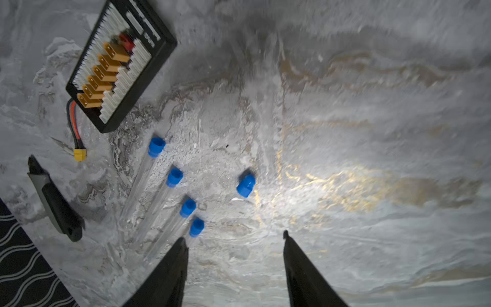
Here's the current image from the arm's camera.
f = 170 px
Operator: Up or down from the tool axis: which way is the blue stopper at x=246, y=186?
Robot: Down
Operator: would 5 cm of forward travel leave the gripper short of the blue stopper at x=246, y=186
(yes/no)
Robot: Yes
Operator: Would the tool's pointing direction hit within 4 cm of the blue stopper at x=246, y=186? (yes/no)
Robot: Yes
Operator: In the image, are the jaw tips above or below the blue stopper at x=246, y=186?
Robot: Below
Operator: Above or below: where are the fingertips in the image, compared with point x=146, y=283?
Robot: Above
